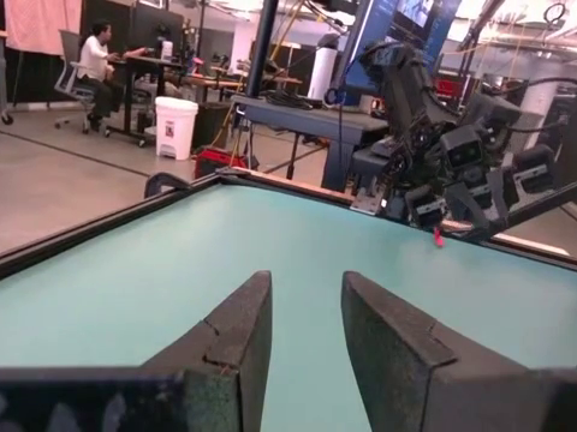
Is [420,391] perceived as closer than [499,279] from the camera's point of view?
Yes

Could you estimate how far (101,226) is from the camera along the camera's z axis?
516 mm

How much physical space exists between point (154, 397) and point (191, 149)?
392.6 cm

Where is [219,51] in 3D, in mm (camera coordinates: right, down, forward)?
(-743, -1764, 4132)

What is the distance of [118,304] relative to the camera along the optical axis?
38.5 cm

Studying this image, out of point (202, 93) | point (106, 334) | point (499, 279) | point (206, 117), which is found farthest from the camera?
point (202, 93)

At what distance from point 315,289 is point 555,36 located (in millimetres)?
4224

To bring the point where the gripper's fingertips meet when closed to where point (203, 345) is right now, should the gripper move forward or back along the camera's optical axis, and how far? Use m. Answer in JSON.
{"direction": "back", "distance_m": 0.046}

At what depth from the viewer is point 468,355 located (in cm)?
6.2

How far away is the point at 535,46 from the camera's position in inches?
142.58

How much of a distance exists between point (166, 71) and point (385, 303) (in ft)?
14.491

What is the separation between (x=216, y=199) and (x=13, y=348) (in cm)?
44.7

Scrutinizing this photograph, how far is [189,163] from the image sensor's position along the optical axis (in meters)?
3.787

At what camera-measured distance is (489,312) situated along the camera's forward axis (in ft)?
1.673

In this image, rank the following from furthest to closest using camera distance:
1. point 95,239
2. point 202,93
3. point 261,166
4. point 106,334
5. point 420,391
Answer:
point 202,93 > point 261,166 > point 95,239 > point 106,334 > point 420,391

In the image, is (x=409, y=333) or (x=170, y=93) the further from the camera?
(x=170, y=93)

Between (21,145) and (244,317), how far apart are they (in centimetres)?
439.1

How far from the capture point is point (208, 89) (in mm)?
4196

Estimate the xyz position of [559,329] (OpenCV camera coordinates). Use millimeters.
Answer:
(342, 144, 501)

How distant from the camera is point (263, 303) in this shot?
0.083m

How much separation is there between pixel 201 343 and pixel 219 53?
14.773ft

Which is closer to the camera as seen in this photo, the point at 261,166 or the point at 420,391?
the point at 420,391

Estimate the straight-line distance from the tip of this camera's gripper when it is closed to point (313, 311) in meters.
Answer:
0.341

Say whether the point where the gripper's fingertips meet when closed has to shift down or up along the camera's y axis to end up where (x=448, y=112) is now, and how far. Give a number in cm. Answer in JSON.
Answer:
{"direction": "up", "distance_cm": 19.3}

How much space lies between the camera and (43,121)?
4619 millimetres

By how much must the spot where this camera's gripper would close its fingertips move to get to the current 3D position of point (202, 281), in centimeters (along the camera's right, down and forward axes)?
(-10.7, 5.7, 34.6)

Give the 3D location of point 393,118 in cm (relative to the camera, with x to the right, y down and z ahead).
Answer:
(20.0, -18.8, 75.5)
